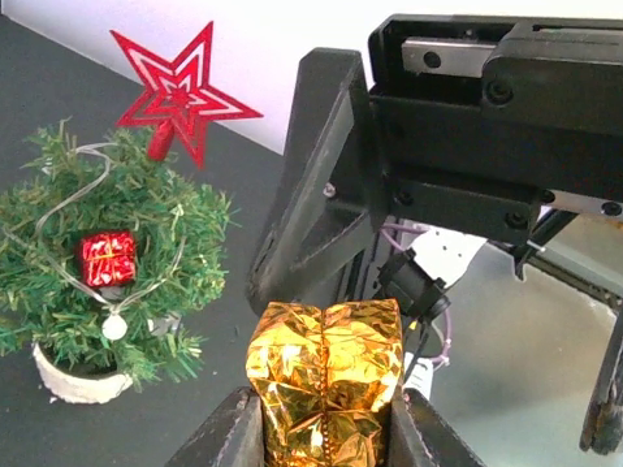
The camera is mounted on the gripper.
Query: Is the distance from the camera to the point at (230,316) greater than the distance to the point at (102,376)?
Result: yes
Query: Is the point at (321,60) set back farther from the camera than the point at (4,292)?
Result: no
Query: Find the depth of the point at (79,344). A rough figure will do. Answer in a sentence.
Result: The camera sees the point at (79,344) at a depth of 14 in.
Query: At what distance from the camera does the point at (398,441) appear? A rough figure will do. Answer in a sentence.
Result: The distance from the camera to the point at (398,441) comes out to 3 in.
